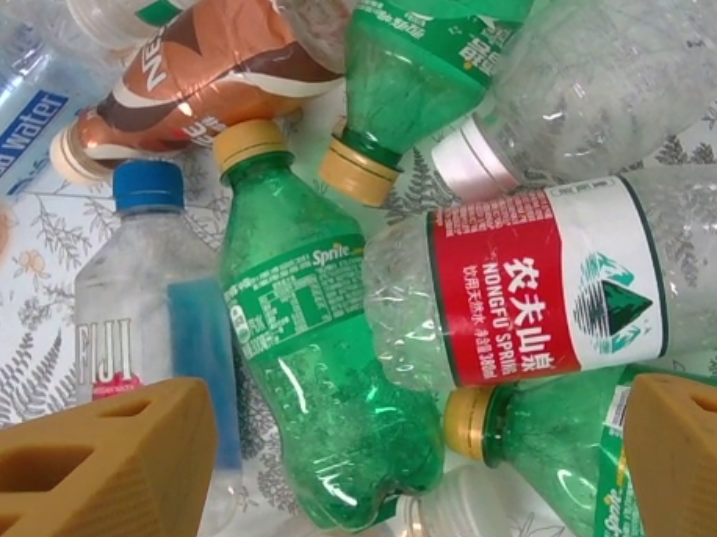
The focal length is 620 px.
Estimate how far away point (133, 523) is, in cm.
7.0
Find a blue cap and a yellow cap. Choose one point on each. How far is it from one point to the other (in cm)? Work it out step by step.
Blue cap: pixel (147, 183), depth ≈ 27.2 cm
Yellow cap: pixel (251, 143), depth ≈ 25.3 cm
Difference in the image plane ≈ 5.4 cm
Depth difference = 27.2 − 25.3 = 1.9 cm
Distance = √(difference in the image plane² + depth difference²) = √(5.4² + 1.9²) = 5.7 cm
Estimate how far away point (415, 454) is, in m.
0.22
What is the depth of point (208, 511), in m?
0.27
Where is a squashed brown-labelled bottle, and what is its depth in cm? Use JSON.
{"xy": [212, 68], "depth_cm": 24.5}
